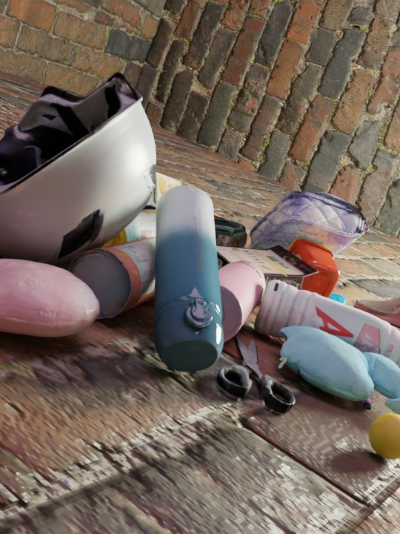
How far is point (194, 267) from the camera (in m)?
0.63
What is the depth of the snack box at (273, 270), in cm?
97.2
